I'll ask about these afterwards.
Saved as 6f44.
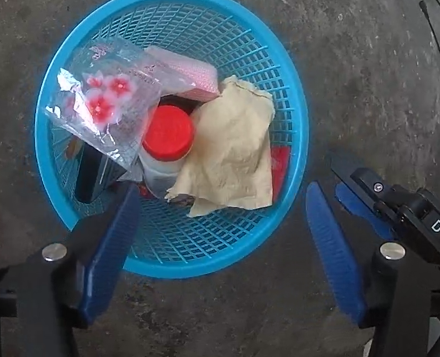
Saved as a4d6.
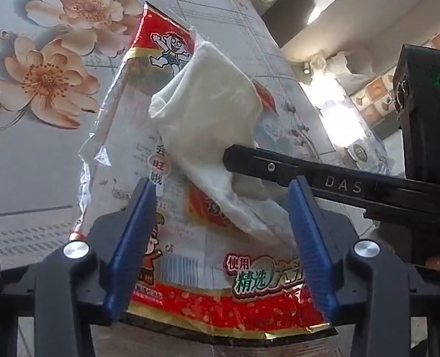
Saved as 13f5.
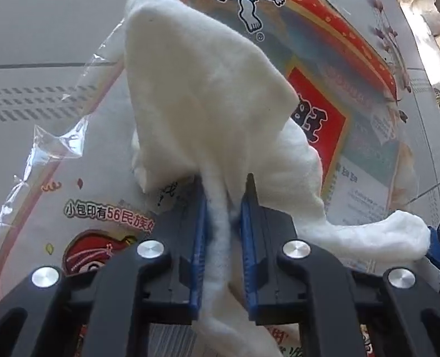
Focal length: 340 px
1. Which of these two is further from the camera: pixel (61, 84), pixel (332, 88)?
pixel (332, 88)
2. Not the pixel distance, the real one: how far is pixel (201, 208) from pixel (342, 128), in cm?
11.1
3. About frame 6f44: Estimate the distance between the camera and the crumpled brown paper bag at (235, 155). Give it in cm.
28.9
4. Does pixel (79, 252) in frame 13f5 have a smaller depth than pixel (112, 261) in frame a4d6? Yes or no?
no
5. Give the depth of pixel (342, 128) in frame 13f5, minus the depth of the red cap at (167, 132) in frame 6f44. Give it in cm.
-6.4
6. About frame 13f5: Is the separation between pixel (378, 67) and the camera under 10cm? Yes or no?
no
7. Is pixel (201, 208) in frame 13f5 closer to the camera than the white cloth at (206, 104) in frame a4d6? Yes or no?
yes
